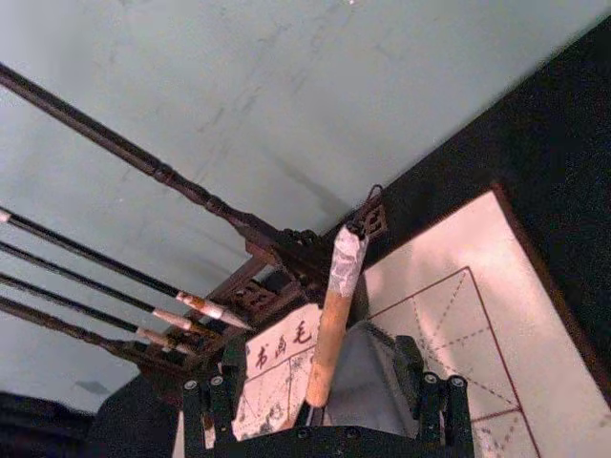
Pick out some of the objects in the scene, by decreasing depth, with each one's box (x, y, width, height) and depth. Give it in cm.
- calligraphy practice sheet: [234, 192, 377, 266]; 25.3 cm
- gray plastic object: [326, 321, 92, 117]; 21.3 cm

